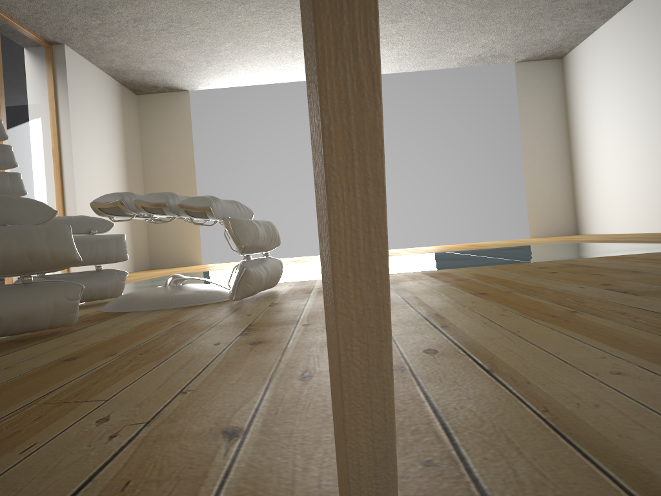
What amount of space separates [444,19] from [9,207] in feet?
17.9

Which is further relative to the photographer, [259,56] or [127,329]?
[259,56]

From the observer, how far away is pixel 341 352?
0.96 ft

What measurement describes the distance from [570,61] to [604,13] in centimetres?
138

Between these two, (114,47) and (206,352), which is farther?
(114,47)

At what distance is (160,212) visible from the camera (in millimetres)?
2058

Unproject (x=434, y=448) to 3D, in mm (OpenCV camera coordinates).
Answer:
(93, 195, 511)

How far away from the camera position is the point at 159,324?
1583 millimetres

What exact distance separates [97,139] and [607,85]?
5.96 m

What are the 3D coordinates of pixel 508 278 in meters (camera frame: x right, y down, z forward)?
(0.67, 0.18, 2.14)

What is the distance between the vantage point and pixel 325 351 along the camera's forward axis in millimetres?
1001

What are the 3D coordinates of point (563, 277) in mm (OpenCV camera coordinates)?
(810, 162, 1992)

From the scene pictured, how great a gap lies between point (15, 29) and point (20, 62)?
30cm

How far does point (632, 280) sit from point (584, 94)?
6.37 m

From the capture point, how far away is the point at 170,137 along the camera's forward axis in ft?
26.3

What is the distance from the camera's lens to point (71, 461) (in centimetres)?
55

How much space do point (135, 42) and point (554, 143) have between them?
218 inches

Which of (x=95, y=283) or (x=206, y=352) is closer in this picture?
(x=206, y=352)

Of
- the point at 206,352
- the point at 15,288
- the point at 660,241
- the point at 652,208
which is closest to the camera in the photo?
the point at 206,352

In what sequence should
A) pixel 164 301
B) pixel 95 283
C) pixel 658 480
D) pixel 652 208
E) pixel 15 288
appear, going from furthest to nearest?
1. pixel 652 208
2. pixel 95 283
3. pixel 164 301
4. pixel 15 288
5. pixel 658 480

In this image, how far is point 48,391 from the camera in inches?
34.0

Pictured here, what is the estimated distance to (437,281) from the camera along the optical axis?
222 cm

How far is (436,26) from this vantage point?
6311 mm
